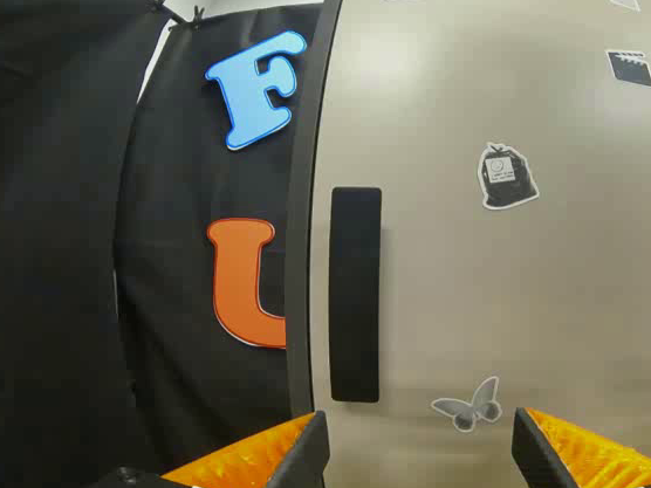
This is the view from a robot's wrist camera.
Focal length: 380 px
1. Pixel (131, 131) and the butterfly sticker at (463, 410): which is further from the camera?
pixel (131, 131)
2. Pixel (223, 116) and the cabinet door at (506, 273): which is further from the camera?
pixel (223, 116)
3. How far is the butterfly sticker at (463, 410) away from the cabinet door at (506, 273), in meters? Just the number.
0.104
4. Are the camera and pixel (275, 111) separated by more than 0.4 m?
yes
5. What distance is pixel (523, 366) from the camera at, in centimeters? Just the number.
19.7
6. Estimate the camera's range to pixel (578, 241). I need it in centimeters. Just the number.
19.5
